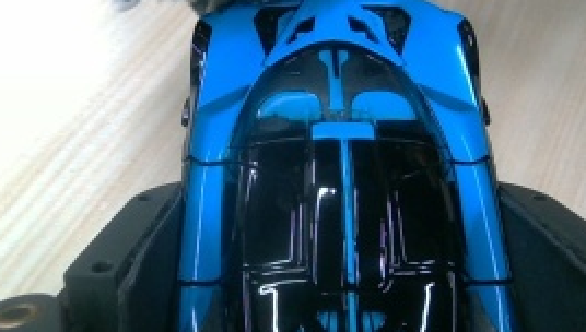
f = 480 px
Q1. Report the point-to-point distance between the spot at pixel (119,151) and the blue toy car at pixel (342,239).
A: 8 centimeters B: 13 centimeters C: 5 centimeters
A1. B

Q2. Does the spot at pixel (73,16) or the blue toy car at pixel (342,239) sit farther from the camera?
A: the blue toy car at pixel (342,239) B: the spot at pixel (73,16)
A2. B

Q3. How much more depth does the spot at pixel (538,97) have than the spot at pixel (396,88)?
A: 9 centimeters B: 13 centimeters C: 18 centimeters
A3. A

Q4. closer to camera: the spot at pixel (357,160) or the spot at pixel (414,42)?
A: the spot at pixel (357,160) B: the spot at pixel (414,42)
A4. A

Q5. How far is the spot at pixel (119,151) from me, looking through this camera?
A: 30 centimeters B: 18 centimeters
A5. B

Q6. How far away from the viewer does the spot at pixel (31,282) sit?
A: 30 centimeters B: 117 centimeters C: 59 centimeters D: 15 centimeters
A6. D

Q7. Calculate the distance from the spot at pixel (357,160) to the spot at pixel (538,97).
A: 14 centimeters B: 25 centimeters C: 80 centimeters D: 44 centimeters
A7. A

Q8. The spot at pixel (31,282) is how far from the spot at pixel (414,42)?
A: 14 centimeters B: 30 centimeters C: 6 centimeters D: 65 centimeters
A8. A

